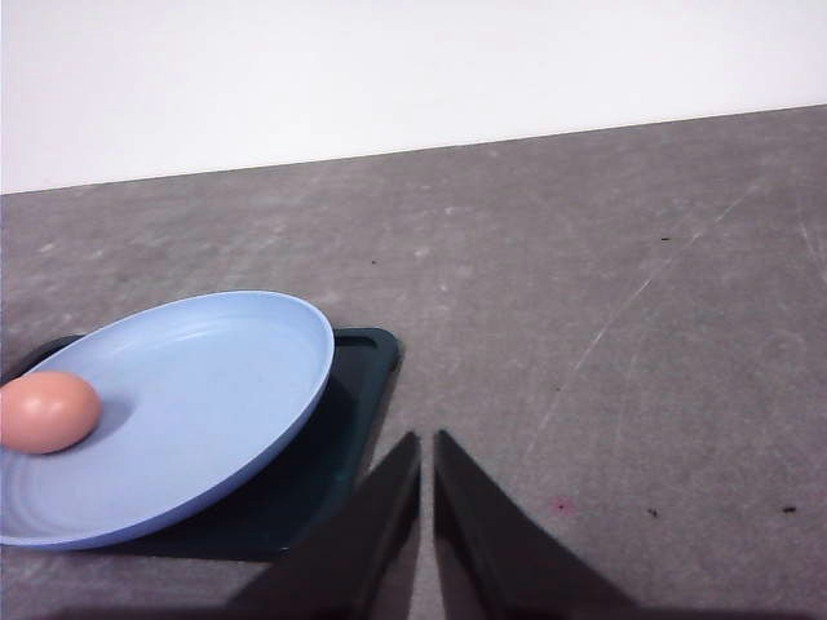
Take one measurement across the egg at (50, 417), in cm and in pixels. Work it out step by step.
Physical size ≈ 4.3 cm
Endpoints: (50, 371), (50, 451)
Size in pixels = 451 - 371 = 80 px
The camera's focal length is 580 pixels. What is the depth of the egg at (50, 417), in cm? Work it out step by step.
Distance = focal length · physical size / size in pixels = 580 · 4.3 / 80 = 31.2 cm
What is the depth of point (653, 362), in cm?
32.3
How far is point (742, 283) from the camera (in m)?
0.374
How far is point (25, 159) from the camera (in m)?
0.769
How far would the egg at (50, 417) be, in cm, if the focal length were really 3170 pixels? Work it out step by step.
Distance = focal length · physical size / size in pixels = 3170 · 4.3 / 80 = 170.4 cm
